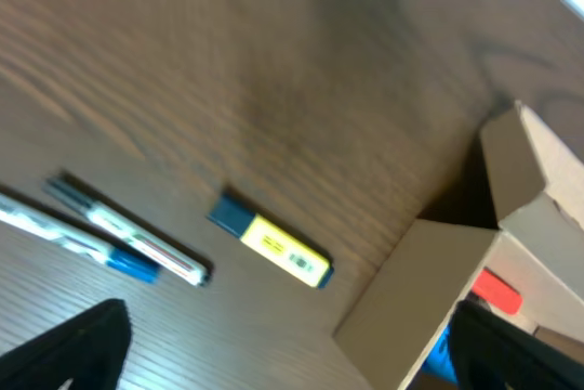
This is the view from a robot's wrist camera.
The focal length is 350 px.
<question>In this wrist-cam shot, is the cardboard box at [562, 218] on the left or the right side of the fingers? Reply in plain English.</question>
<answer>Relative to my fingers, the cardboard box at [562, 218] is on my right.</answer>
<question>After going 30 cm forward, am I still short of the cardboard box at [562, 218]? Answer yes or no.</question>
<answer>no</answer>
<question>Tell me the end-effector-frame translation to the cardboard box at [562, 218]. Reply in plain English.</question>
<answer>The hand-frame displacement from the fingertips to the cardboard box at [562, 218] is 26.8 cm to the right, 9.5 cm down and 22.2 cm forward.</answer>
